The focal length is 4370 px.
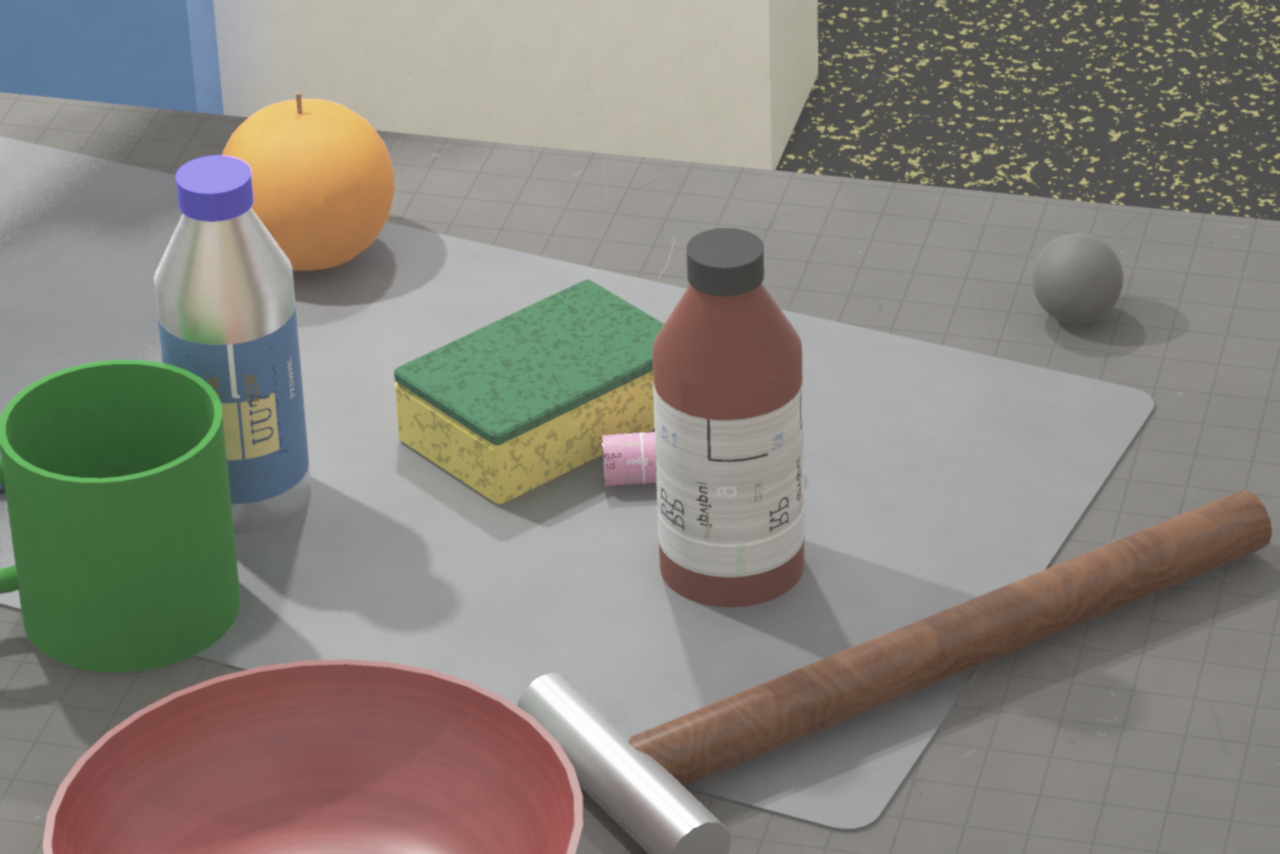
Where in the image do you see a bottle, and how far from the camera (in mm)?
[729, 431], 1702 mm

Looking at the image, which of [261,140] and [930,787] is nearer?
[930,787]

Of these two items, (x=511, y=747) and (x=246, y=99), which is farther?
(x=246, y=99)

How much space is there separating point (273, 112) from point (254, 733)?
40.2cm

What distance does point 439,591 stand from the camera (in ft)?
5.787

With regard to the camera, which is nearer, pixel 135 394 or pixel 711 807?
pixel 711 807

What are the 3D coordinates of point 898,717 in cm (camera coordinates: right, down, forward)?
(10.0, 11.2, 168.5)

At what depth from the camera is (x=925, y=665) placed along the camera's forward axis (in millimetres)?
1683

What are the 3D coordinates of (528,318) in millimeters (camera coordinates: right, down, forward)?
(-48, -46, 1867)

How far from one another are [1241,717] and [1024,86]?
1.933 meters

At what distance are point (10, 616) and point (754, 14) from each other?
1.698 meters

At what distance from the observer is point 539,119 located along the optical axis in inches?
136.91

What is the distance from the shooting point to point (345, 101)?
3.514m

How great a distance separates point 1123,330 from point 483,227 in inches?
11.87

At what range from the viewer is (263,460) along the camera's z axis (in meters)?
1.785

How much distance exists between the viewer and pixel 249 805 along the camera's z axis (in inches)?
64.29

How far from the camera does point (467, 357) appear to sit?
6.045 ft

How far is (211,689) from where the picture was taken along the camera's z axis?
163.3 cm
